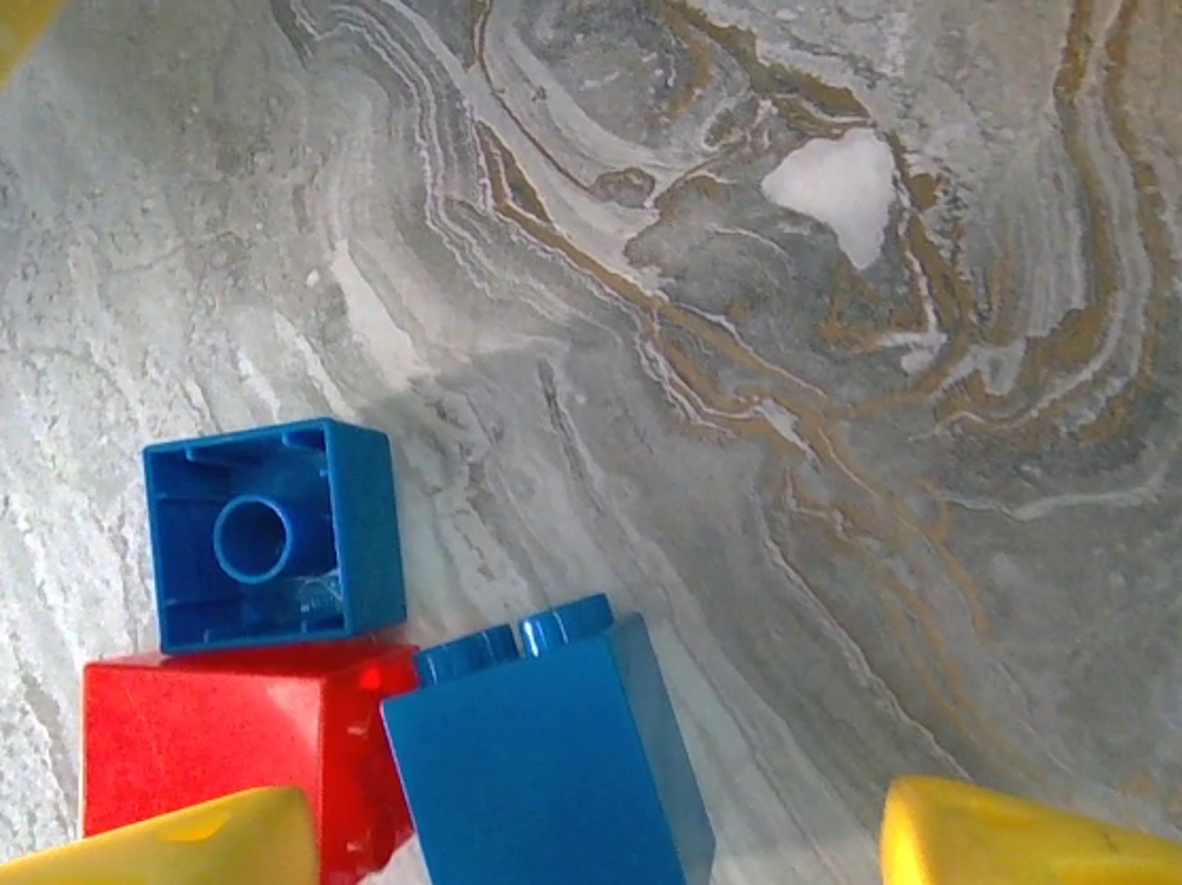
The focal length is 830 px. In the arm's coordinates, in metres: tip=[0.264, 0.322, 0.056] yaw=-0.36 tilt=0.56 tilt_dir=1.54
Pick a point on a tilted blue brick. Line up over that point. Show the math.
Tilted blue brick: at (547, 814)
Spot straight below the gripper: (610, 805)
Gap right in the image ≈ -0.008 m
Gap up in the image ≈ -0.001 m
Image right, in the arm's axes = (cos(yaw), sin(yaw)) = (cos(-0.36), sin(-0.36)) = (0.936, -0.352)
Image up, in the arm's axes = (-sin(yaw), cos(yaw)) = (0.352, 0.936)
Move = gap right · image right + gap up · image up = -0.008 · (0.936, -0.352) + (-0.001) · (0.352, 0.936) = (-0.008, 0.002) m
Target = tip + move = (0.264, 0.322) + (-0.008, 0.002) = (0.256, 0.324) m
Length of the move = √((-0.008)² + 0.002²) = 0.008 m
Lined up before the move (within 0.02 m)? 0.008 < 0.02, so yes
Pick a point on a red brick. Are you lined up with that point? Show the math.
Red brick: at (208, 742)
Spot straight below the gripper: (610, 805)
Gap right in the image ≈ -0.056 m
Gap up in the image ≈ 0.007 m
Image right, in the arm's axes = (cos(yaw), sin(yaw)) = (cos(-0.36), sin(-0.36)) = (0.936, -0.352)
Image up, in the arm's axes = (-sin(yaw), cos(yaw)) = (0.352, 0.936)
Move = gap right · image right + gap up · image up = -0.056 · (0.936, -0.352) + 0.007 · (0.352, 0.936) = (-0.050, 0.026) m
Target = tip + move = (0.264, 0.322) + (-0.050, 0.026) = (0.214, 0.348) m
Length of the move = √((-0.050)² + 0.026²) = 0.056 m
Lined up (within 0.02 m)? 0.056 ≥ 0.02, so no
